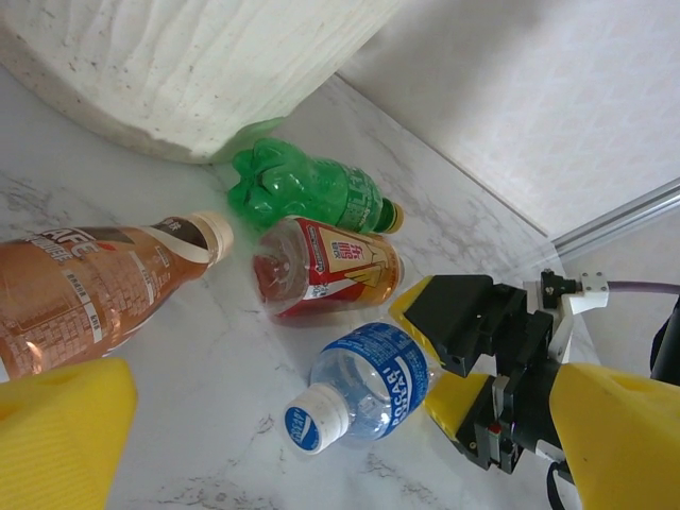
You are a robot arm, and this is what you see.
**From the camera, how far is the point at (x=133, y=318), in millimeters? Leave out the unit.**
176

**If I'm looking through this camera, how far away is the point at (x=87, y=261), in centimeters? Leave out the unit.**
16

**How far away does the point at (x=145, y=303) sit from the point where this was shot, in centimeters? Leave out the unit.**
18

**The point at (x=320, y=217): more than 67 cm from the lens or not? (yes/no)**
no

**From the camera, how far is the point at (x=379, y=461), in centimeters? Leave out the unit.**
28

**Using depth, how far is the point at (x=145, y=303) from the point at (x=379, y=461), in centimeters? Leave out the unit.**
20

